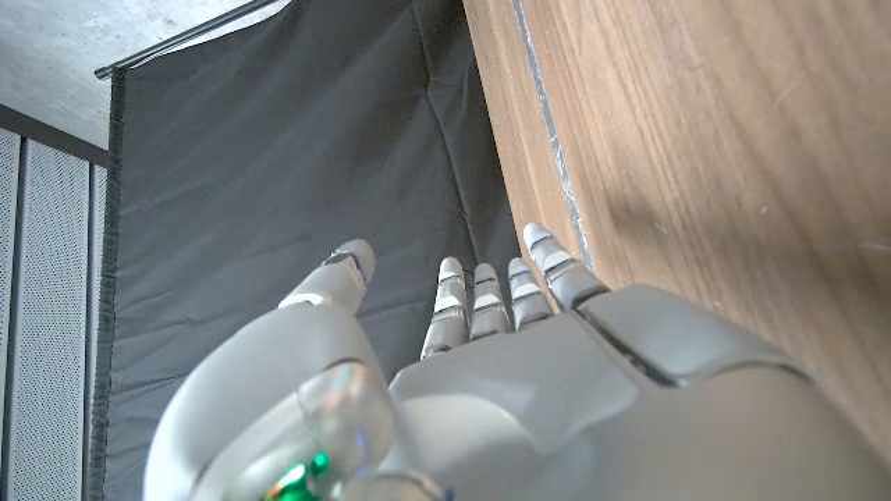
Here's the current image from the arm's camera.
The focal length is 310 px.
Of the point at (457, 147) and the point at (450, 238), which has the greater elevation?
point at (450, 238)

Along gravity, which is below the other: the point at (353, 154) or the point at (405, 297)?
point at (405, 297)

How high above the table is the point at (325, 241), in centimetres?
35.0

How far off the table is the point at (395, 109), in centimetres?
17.5

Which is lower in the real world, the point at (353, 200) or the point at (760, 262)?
point at (760, 262)

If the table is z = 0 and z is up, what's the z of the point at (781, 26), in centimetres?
0.0

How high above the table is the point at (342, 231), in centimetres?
31.4

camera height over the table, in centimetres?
10.4

